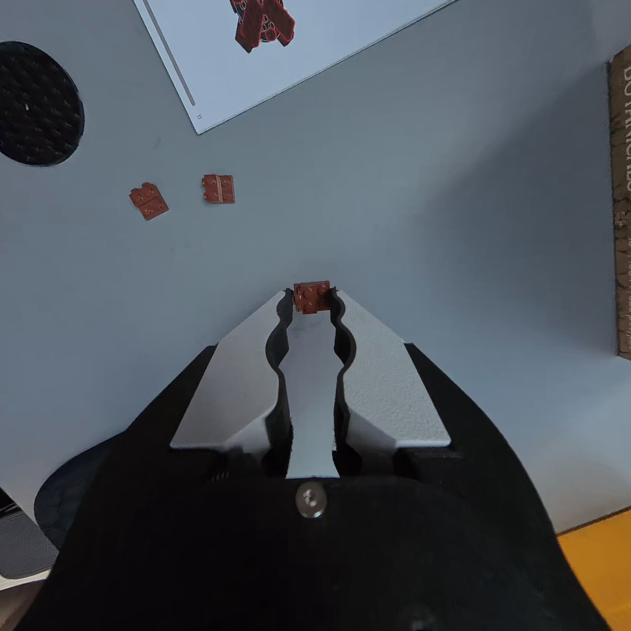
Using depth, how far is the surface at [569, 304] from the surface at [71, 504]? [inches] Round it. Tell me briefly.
~15 in

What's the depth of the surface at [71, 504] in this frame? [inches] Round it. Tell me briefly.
8 in from the camera.

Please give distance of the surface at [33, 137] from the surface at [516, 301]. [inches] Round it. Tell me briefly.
They're about 13 in apart.

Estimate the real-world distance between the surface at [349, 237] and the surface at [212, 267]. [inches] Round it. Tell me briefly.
approx 4 in

